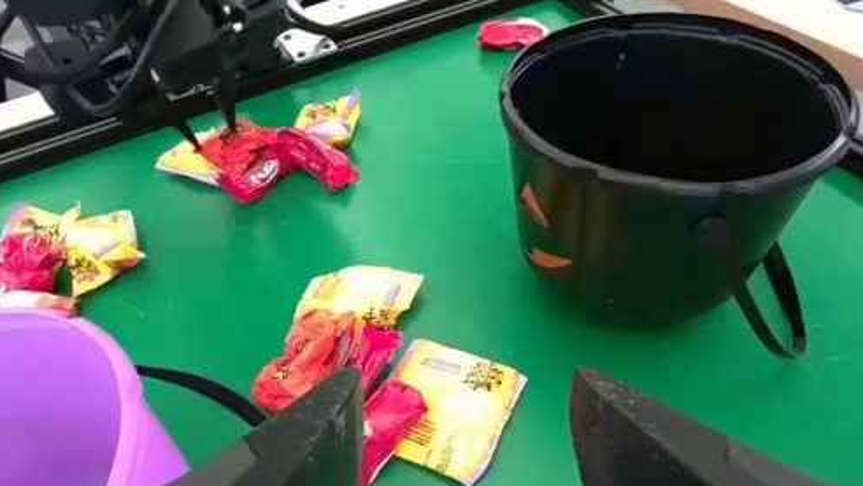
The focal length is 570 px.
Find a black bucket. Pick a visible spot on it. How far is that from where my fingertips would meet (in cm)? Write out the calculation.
Where the fingertips would meet: pixel (470, 395), depth ≈ 10.9 cm
Black bucket: pixel (681, 118), depth ≈ 38.5 cm
Forward = object depth - fingertip depth = 38.5 - 10.9 = 27.6 cm
Right of the fingertips ≈ 17.1 cm
Down from the fingertips ≈ -14.1 cm
Distance = √(forward² + right² + down²) = √(27.6² + 17.1² + (-14.1)²) = 35.4 cm
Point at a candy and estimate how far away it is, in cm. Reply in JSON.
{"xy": [470, 388], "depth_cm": 34.2}
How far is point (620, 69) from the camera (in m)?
0.376
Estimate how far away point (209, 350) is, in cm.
39.7
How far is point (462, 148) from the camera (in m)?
0.512
